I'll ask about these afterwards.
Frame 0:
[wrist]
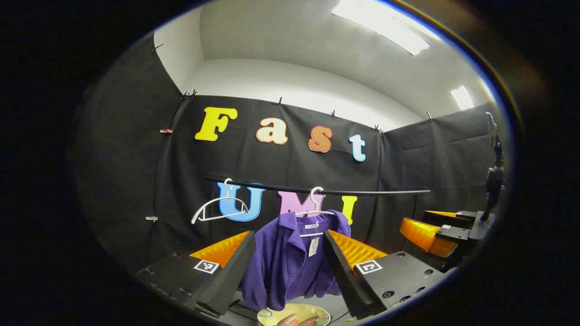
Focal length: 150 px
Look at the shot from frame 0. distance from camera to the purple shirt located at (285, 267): 31.1 centimeters.
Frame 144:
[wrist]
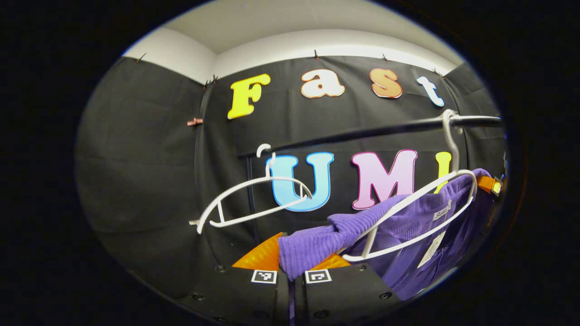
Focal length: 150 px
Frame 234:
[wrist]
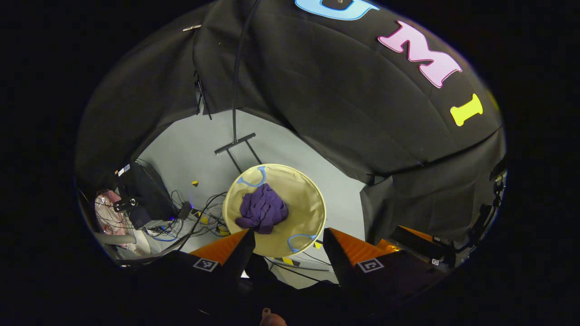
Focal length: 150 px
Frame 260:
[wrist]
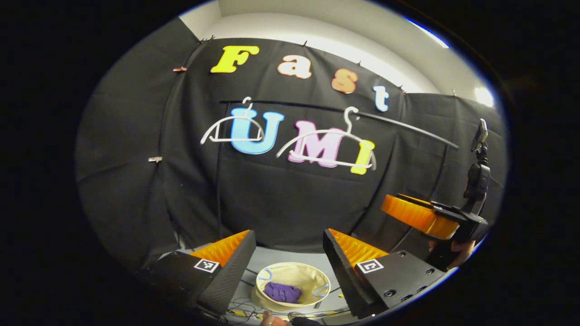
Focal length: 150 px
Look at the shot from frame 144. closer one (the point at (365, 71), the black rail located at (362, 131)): The black rail located at (362, 131).
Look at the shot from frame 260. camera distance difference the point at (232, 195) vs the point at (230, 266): 84.8 centimeters.
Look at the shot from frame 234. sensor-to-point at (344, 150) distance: 97.2 centimeters.
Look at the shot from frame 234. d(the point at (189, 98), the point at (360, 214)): 173.0 centimeters.
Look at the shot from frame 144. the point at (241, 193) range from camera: 75.6 centimeters.
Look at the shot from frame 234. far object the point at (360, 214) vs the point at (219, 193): The point at (360, 214).
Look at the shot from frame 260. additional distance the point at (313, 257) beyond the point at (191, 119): 42.3 centimeters.
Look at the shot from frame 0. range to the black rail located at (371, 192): 40.3 centimeters.
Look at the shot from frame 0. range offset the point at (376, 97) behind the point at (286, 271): 130.0 centimeters.
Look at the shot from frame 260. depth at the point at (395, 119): 79.3 centimeters.
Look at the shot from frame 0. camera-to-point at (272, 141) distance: 103.6 centimeters.
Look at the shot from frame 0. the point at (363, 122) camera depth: 132.4 centimeters.
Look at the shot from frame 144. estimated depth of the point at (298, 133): 68.3 centimeters.
